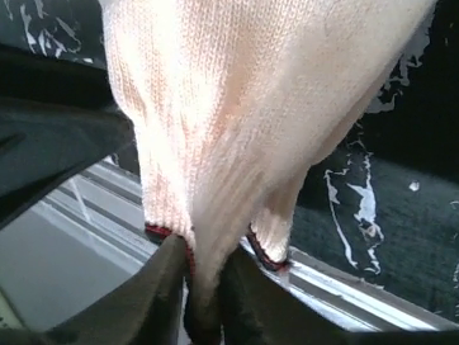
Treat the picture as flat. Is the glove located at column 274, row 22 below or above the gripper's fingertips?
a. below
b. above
b
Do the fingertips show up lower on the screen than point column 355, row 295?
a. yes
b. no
b
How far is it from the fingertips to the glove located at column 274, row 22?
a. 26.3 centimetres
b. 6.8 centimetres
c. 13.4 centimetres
b
